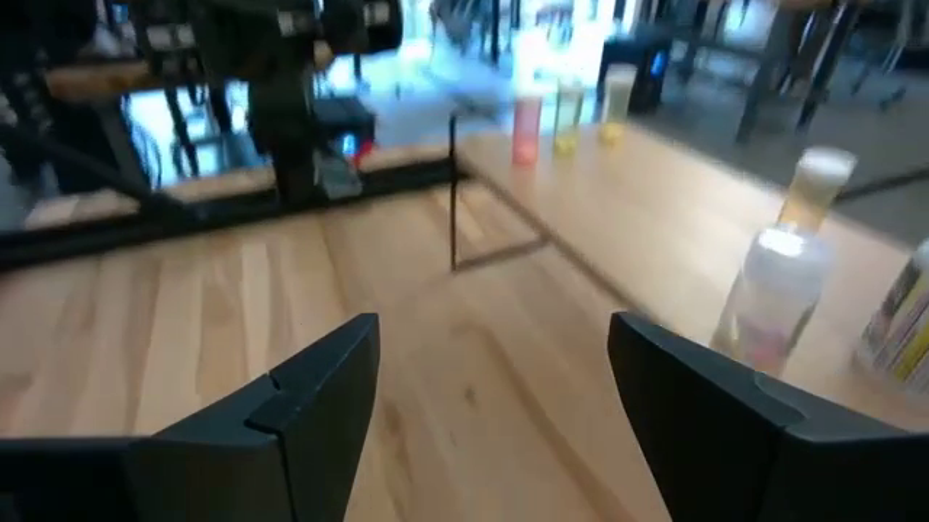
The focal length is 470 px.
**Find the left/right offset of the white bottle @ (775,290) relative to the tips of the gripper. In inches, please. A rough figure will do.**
5 in to the right to line up with the white bottle @ (775,290).

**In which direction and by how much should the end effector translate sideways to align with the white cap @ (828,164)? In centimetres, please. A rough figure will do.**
Roughly 21 cm to the right.

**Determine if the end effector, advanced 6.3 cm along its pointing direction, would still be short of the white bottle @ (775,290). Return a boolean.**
True

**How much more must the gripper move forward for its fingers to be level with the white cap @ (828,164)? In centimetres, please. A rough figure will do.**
18 cm ahead.

